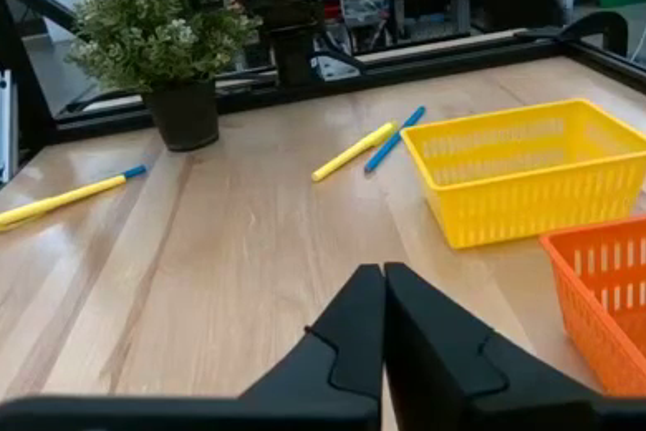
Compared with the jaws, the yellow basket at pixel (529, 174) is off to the right.
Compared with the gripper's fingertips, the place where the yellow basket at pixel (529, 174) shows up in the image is higher.
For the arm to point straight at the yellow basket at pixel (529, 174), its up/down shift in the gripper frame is 2.0 in down.
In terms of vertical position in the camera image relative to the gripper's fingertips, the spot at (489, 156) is further up.
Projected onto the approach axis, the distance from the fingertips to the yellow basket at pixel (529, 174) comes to 8.7 in.
